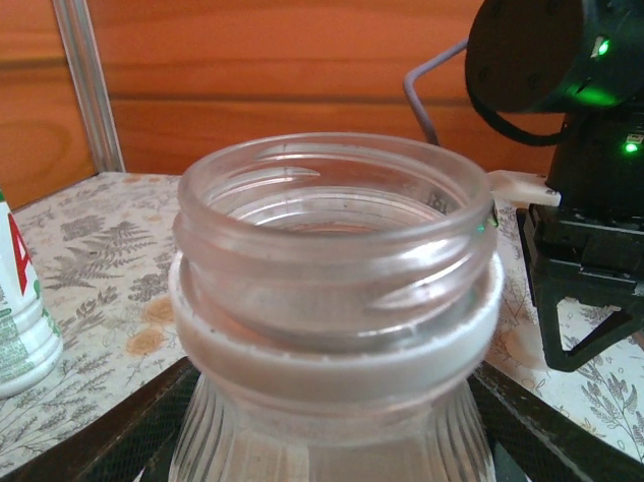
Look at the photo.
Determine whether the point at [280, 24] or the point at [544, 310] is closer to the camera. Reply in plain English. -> Weighing the point at [280, 24] against the point at [544, 310] for camera distance, the nearer is the point at [544, 310].
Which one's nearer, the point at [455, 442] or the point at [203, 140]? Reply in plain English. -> For the point at [455, 442] versus the point at [203, 140], closer to the camera is the point at [455, 442].
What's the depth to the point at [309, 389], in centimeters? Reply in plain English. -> By my estimate, the point at [309, 389] is 7.7 centimetres from the camera.
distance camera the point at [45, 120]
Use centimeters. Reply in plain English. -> Relative to the camera, the point at [45, 120] sits at a depth of 63.0 centimetres.
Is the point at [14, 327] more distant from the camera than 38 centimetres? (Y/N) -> N
